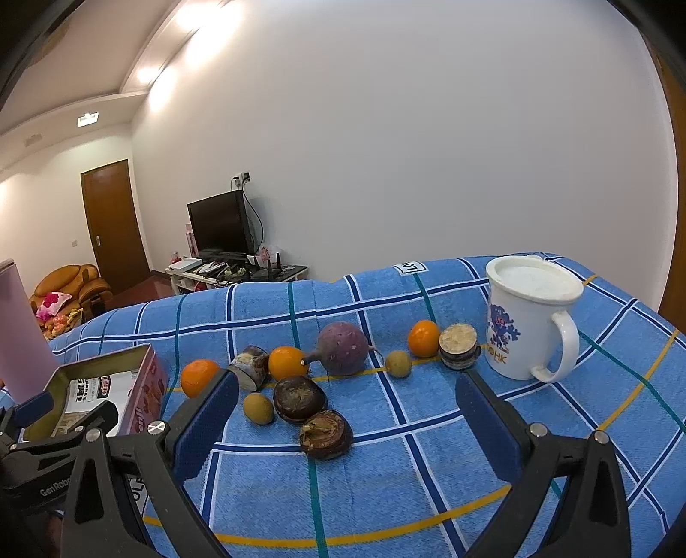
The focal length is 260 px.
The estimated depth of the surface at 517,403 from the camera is 7.0in.
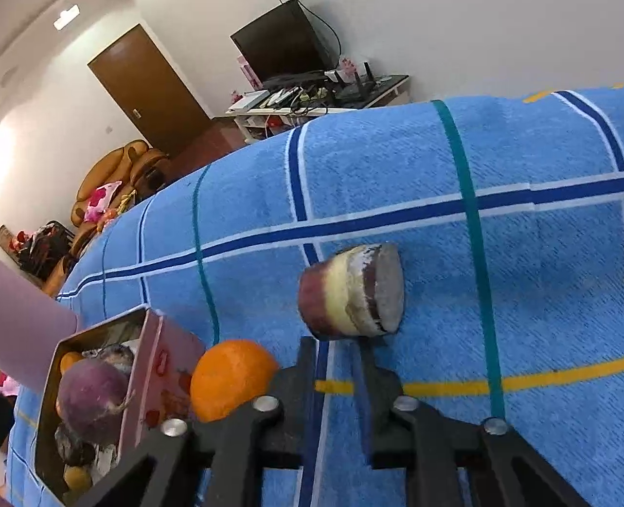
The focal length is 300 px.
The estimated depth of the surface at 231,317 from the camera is 6.8in.
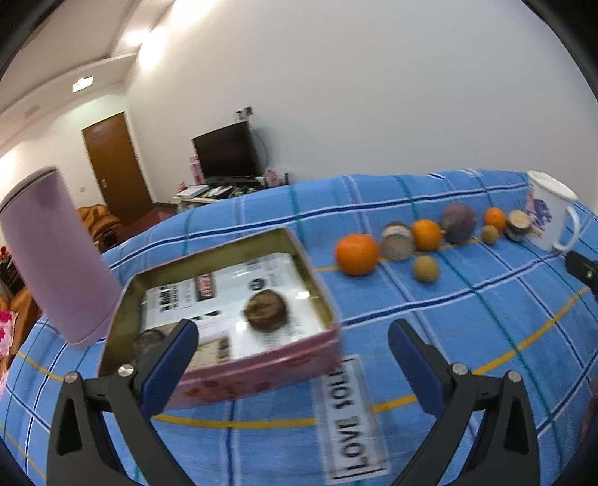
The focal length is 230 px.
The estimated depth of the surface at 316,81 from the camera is 42.7in.
